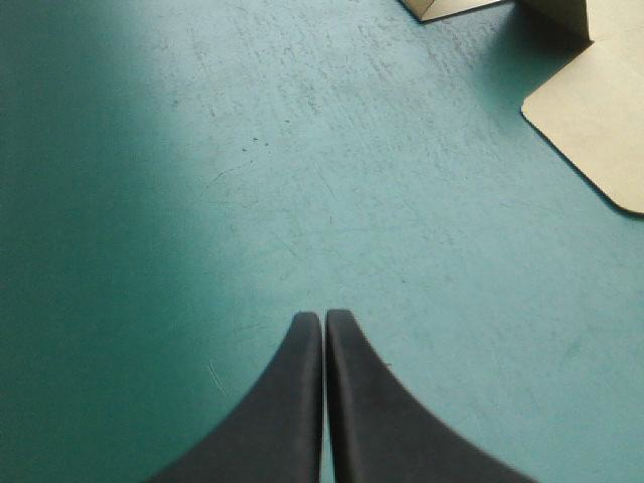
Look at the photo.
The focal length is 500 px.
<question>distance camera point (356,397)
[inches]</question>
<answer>3.1</answer>
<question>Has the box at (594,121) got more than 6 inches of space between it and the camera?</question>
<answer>Yes</answer>
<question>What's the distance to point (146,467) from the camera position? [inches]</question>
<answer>9.2</answer>
